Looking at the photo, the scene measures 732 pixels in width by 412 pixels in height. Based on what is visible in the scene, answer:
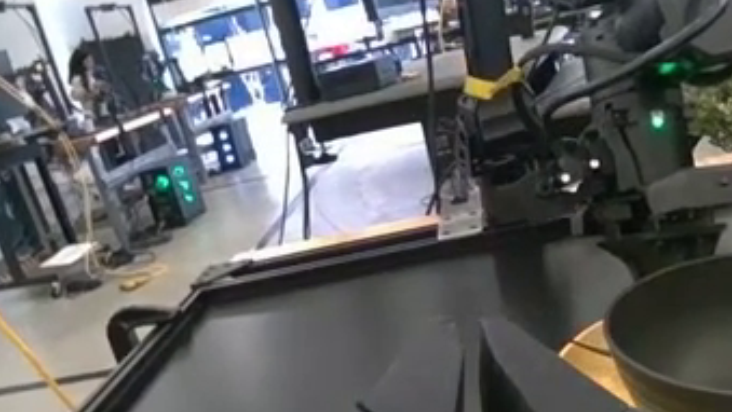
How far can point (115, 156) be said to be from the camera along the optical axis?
5.22 meters

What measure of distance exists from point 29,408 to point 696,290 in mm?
2977

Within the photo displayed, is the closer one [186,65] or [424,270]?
[424,270]

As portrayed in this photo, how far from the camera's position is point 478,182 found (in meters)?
0.77

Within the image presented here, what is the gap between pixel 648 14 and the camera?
0.39 metres

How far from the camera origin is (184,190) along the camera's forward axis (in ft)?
16.85

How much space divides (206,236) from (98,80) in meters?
1.37

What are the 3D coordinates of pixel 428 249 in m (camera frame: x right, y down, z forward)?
(0.069, 0.048, 0.762)

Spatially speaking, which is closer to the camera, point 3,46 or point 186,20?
point 3,46

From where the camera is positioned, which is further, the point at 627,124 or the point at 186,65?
the point at 186,65

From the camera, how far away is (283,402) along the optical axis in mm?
546

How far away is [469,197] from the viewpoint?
0.87m

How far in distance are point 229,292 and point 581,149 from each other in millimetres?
502

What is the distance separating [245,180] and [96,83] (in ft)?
4.54

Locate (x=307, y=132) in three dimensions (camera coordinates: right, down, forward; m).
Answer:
(-0.101, -0.129, 1.251)

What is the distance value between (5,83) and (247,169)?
2.04 m

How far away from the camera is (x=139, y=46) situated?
17.271 feet

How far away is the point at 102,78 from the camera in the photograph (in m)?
4.94

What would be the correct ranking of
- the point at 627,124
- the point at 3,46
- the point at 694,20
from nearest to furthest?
1. the point at 694,20
2. the point at 627,124
3. the point at 3,46

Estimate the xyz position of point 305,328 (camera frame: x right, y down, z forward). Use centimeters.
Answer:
(-5.7, 11.8, 67.2)

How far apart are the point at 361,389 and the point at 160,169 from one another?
4822mm

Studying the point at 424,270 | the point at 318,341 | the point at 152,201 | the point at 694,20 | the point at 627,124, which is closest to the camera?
the point at 694,20

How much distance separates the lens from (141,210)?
5087 millimetres
